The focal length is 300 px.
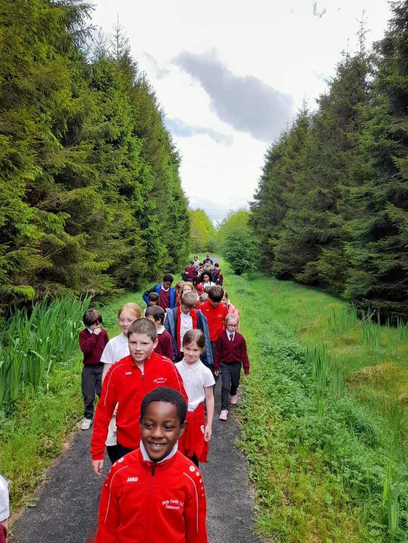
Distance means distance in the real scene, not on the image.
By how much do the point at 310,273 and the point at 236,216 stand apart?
5195cm

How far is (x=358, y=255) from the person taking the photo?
9328 millimetres

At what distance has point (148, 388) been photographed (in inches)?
96.1

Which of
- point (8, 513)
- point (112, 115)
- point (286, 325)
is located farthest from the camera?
point (112, 115)

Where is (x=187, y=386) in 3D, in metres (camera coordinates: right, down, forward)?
(-0.16, 1.17, 3.04)

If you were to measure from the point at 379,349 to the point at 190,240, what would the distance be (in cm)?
4143

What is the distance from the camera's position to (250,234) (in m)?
29.8

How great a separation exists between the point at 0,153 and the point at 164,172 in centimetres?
2003

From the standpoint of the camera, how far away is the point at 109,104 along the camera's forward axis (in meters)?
12.6

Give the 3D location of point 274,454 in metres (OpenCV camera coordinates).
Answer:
(0.92, 2.36, 3.86)

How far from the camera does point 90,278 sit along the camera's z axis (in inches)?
404

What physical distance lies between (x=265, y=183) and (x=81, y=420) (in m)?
31.2

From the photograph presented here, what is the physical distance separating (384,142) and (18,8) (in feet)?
30.6

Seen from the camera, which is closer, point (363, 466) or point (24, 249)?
point (363, 466)

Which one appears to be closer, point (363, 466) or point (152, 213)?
point (363, 466)

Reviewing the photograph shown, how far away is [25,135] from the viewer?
573 cm

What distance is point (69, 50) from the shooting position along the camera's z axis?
9.09 m

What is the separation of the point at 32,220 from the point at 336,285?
519 inches

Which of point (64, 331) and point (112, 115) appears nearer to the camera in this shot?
point (64, 331)

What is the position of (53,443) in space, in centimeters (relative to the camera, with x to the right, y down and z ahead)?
(-201, 230, 400)

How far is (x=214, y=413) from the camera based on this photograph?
17.1 ft

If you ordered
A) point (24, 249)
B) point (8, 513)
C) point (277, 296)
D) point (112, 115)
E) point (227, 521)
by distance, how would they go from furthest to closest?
point (277, 296)
point (112, 115)
point (24, 249)
point (227, 521)
point (8, 513)

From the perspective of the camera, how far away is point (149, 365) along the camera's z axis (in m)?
2.51
